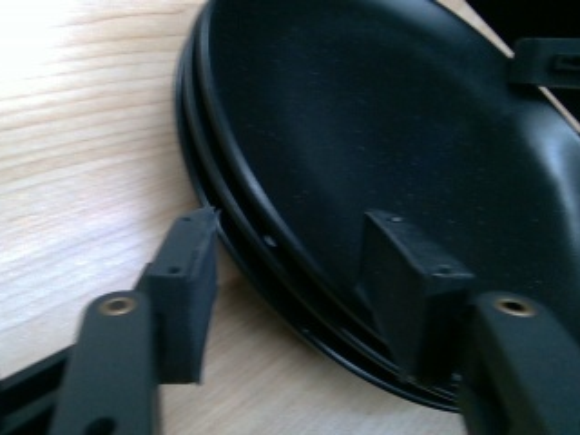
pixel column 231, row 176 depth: 10.2 cm
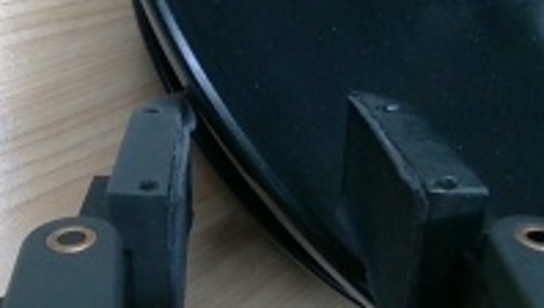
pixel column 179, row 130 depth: 9.3 cm
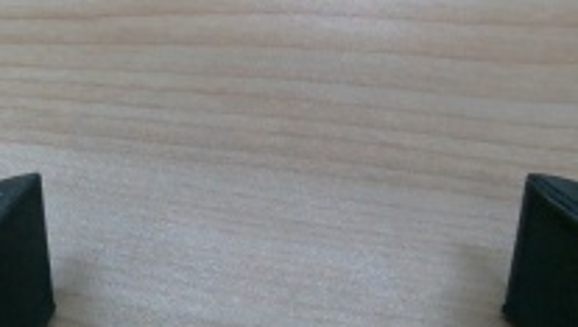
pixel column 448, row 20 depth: 13.8 cm
